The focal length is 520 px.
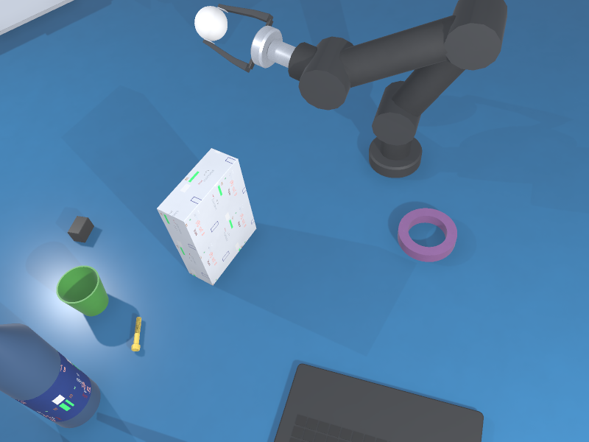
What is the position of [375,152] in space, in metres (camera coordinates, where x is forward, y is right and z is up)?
(1.158, 0.181, 0.154)

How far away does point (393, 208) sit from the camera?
1105 mm

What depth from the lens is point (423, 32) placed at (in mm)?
868

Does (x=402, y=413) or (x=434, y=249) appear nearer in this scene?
(x=402, y=413)

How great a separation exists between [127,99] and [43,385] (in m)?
0.858

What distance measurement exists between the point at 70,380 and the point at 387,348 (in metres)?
0.532

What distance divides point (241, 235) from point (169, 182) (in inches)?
10.46

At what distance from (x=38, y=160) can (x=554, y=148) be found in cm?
122.5

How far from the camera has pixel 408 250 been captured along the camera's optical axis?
40.27 inches

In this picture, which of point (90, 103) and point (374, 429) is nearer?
point (374, 429)

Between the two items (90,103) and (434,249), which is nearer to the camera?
(434,249)

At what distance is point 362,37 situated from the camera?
1466 mm

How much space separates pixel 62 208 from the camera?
119.3cm

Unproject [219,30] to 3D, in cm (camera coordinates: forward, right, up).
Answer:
(103.3, -15.0, 37.9)

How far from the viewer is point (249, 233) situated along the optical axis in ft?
3.562

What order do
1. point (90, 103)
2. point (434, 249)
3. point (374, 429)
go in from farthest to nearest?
point (90, 103), point (434, 249), point (374, 429)

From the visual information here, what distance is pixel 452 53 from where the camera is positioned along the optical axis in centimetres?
86.8

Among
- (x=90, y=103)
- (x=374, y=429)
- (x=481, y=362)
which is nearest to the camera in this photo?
(x=374, y=429)

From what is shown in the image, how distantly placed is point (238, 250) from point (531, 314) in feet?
1.875

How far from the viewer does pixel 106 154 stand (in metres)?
1.285

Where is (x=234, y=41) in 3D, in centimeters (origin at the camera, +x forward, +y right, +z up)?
(151.1, -17.5, 52.2)

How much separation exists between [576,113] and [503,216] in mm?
370

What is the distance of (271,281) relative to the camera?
40.48 inches
